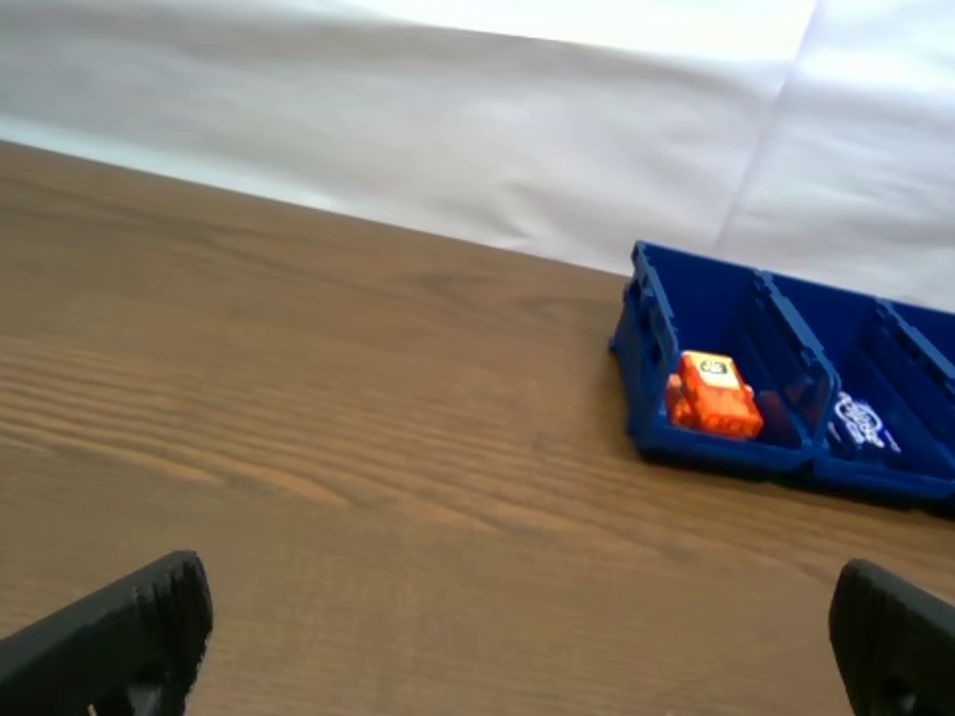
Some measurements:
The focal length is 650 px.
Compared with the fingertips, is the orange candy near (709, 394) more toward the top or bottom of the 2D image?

Top

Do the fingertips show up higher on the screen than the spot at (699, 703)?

Yes

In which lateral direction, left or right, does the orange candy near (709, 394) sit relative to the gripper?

Right

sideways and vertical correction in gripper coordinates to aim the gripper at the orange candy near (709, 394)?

10.5cm to the right; 12.0cm down

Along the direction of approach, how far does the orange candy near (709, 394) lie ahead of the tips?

~27.8cm

